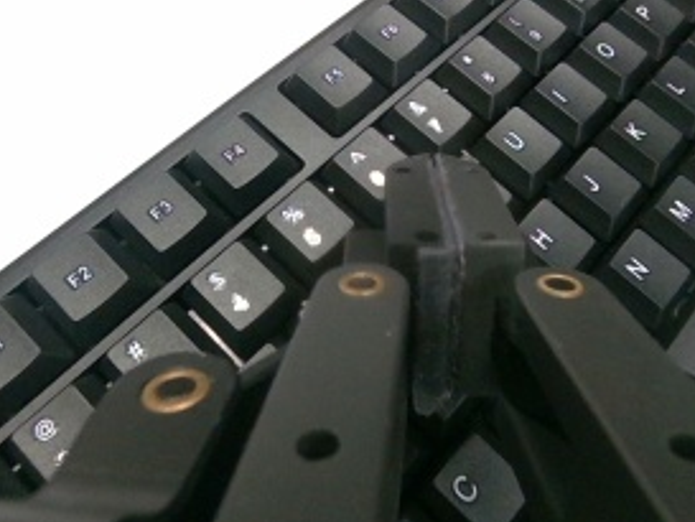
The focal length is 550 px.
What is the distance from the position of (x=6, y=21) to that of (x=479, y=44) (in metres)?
0.127

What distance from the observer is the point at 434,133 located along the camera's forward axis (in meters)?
0.119

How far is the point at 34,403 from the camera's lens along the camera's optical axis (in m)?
0.100

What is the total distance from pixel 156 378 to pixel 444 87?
0.092 meters

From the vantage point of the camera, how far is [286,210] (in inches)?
4.41

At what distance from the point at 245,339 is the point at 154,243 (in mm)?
26

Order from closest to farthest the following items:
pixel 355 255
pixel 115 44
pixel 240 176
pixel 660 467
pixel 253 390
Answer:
pixel 660 467, pixel 253 390, pixel 355 255, pixel 240 176, pixel 115 44

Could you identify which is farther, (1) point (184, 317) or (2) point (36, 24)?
(2) point (36, 24)

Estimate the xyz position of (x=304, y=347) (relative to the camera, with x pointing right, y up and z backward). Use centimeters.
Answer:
(-0.5, -1.0, -6.6)

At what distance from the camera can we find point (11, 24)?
0.155 m

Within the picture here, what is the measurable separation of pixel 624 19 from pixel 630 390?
0.115m

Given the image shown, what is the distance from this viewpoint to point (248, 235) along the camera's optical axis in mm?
114

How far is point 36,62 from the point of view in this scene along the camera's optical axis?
0.493 feet

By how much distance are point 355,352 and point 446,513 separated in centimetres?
4.6

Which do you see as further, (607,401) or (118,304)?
(118,304)

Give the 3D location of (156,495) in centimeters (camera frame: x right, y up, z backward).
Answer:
(-1.7, -2.1, -5.2)

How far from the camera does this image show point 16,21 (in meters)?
0.155

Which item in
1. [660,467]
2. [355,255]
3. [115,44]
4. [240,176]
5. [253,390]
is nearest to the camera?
[660,467]

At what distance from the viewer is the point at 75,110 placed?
0.474 feet

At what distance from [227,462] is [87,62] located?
5.08 inches

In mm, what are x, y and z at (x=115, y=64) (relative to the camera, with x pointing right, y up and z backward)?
(-61, 52, -151)

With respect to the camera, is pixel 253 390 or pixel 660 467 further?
pixel 253 390

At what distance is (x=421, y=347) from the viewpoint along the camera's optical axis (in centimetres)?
8.4
